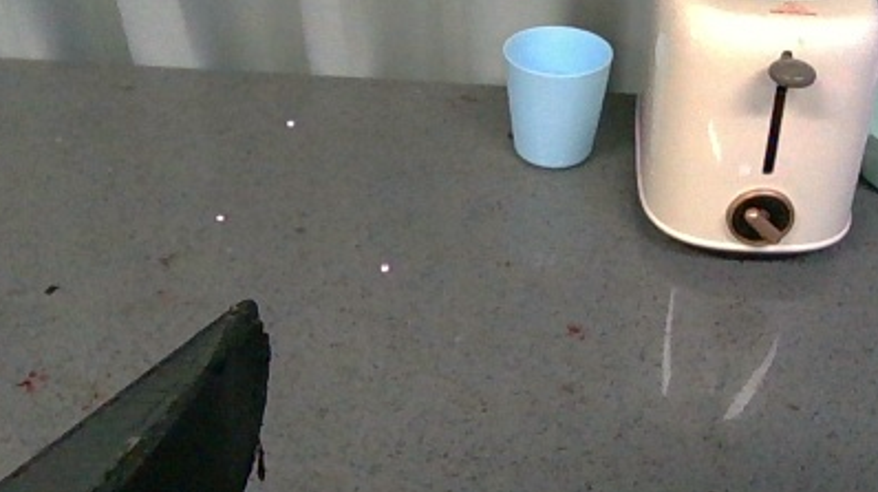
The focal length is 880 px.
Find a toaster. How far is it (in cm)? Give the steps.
Pixel: (762, 76)
Edges: (648, 69), (874, 94)
Size in the image = √((874 - 648)² + (94 - 69)²) = 227 px
Real size ≈ 13.0 cm
Distance from the camera = focal length · real size / size in the image = 880 · 13.0 / 227 = 50.4 cm
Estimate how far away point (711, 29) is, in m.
0.484
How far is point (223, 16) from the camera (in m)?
0.760
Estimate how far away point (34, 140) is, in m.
0.655
